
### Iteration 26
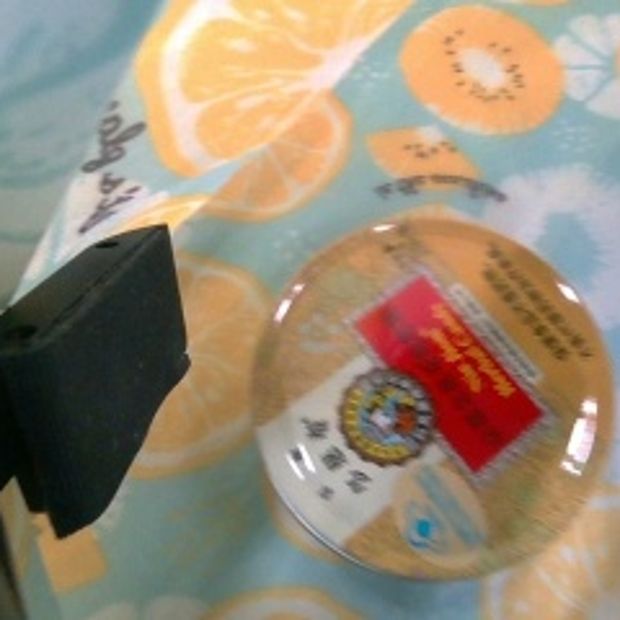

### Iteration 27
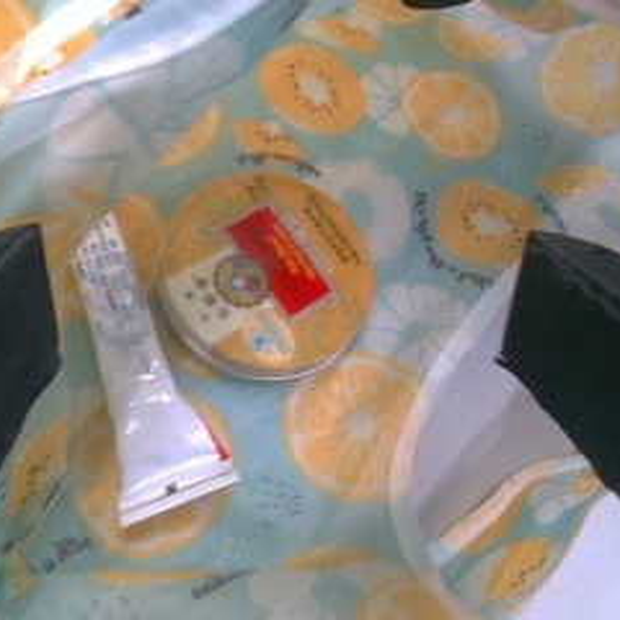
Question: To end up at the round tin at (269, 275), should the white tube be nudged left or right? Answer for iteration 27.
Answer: Right.

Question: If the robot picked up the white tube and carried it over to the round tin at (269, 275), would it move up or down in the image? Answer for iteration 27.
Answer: Up.

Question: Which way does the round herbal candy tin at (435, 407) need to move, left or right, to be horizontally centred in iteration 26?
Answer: Left.

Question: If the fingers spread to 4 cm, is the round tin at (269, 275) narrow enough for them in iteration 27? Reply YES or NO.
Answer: NO.

